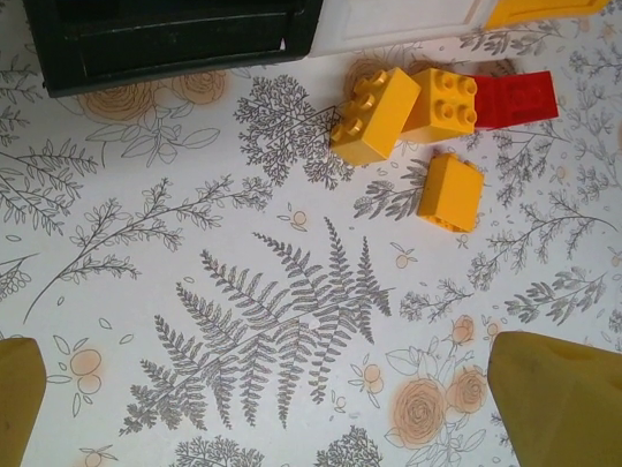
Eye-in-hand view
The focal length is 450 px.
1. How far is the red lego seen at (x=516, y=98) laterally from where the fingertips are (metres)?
0.163 to the right
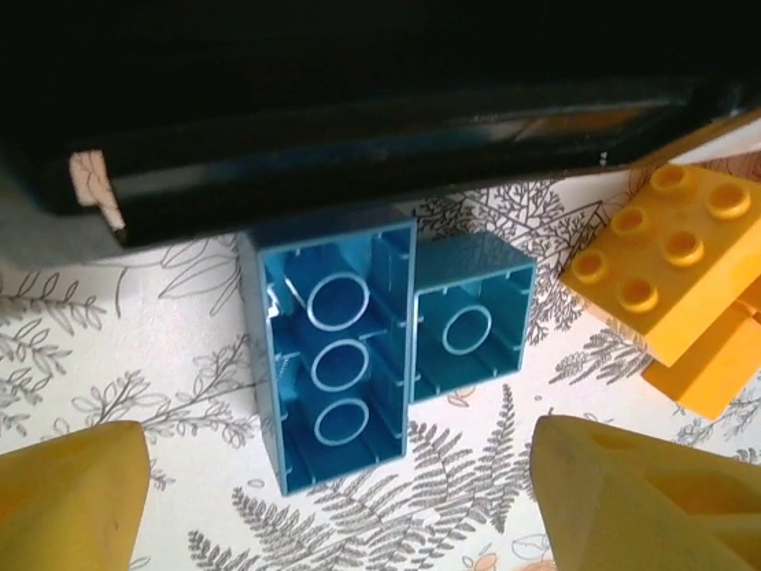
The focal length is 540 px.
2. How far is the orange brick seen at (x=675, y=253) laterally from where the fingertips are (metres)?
0.086 to the right
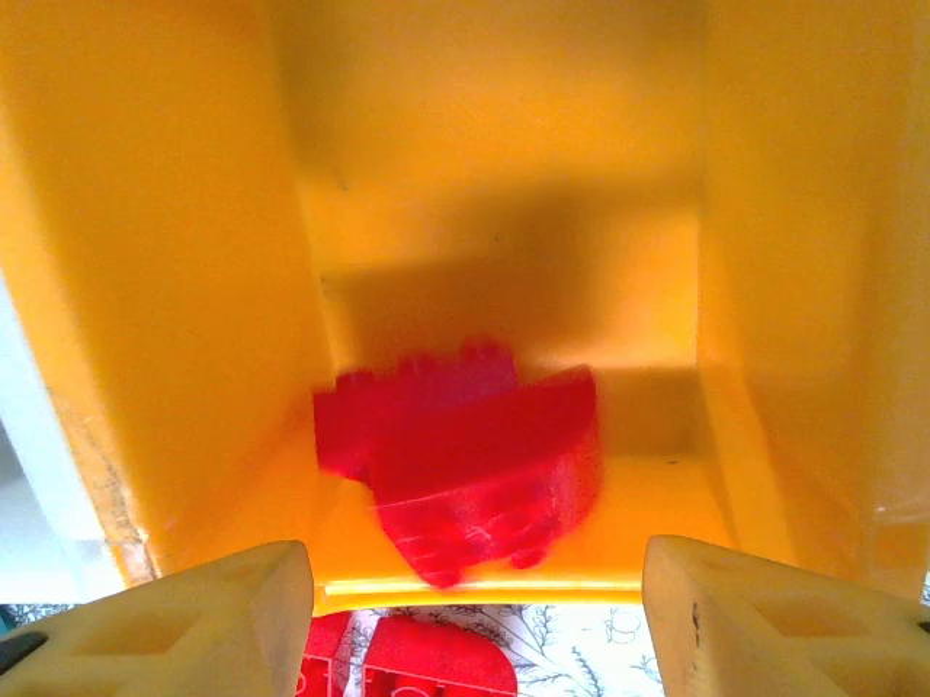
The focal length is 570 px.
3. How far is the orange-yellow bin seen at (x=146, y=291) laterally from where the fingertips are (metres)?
0.052 to the left
